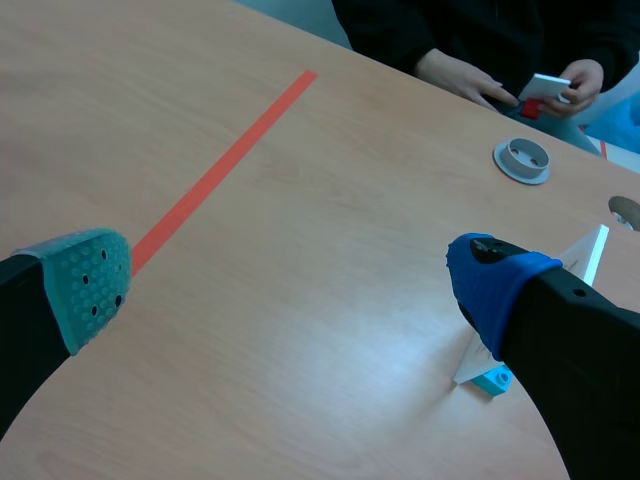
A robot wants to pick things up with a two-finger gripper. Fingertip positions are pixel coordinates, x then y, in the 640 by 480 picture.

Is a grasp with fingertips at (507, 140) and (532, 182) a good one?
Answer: Yes

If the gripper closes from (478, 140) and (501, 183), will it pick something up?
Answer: No

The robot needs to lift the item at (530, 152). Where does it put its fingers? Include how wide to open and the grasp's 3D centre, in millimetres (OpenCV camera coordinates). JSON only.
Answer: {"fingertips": [[491, 142], [548, 178]], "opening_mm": 90, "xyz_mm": [268, -108, 538]}

